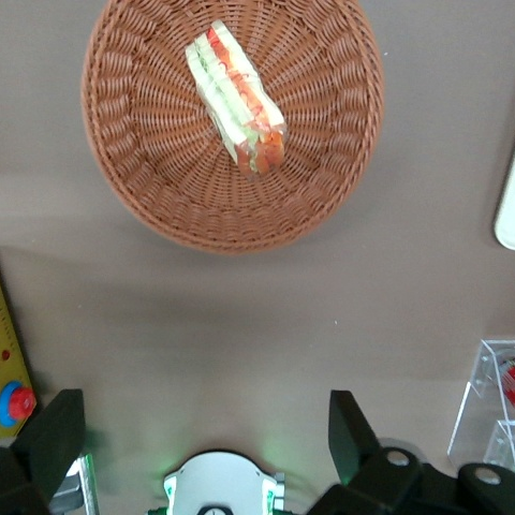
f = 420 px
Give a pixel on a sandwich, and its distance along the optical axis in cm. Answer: (235, 97), 35 centimetres
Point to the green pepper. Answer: not in frame
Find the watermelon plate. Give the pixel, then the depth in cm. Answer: not in view
